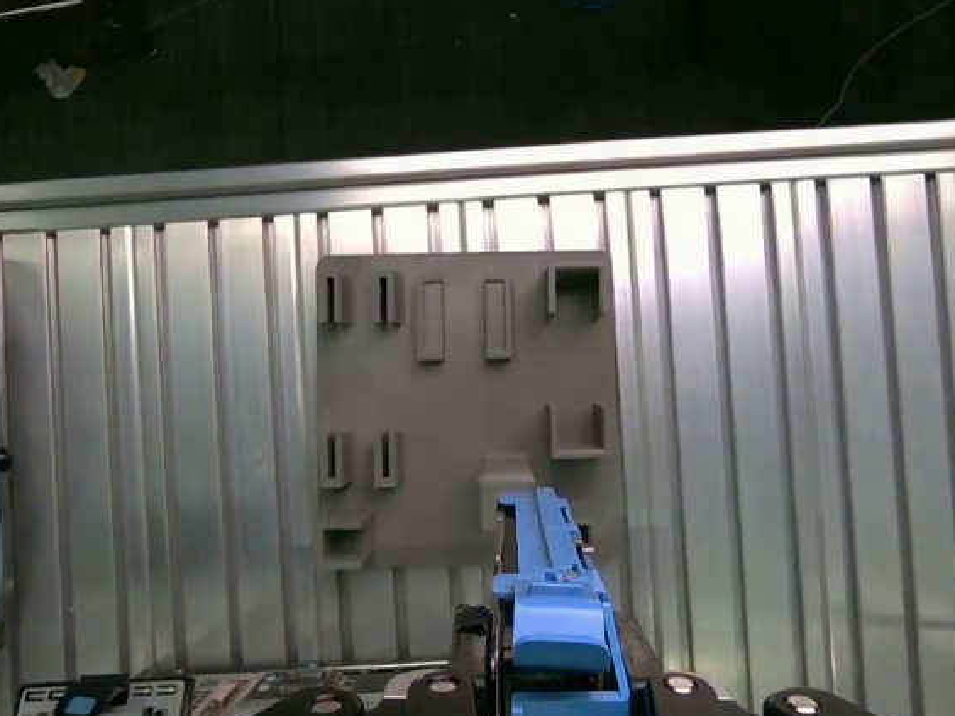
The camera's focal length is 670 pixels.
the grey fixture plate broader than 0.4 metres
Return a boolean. False
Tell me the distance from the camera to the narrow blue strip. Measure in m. 0.124
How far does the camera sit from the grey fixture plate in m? 0.462
